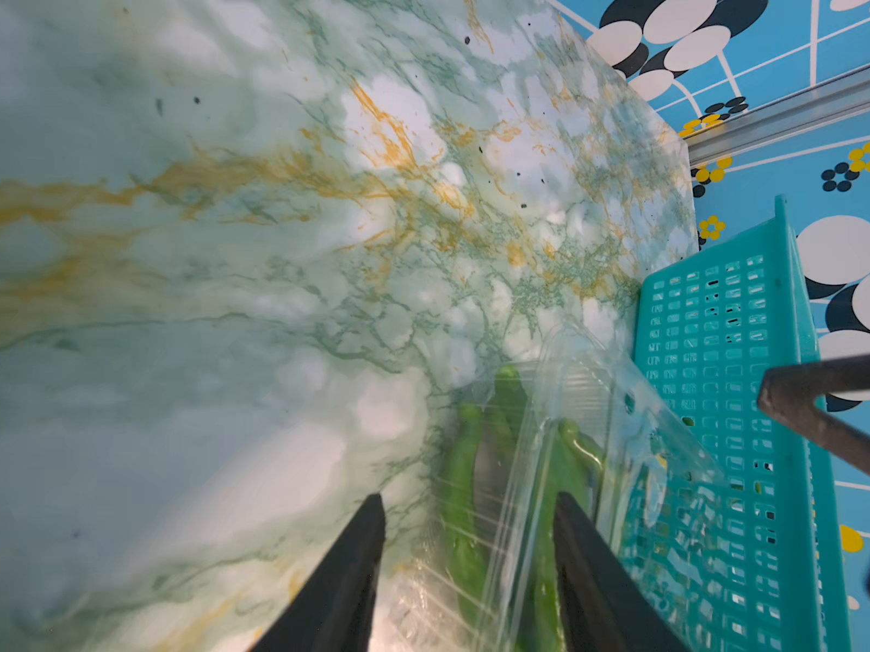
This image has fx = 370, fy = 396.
Camera view: the teal basket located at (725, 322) left or right of the gripper?
right
How far ahead, along the approach direction, is the teal basket from the gripper fingers in centimeters? Number only.
15.5
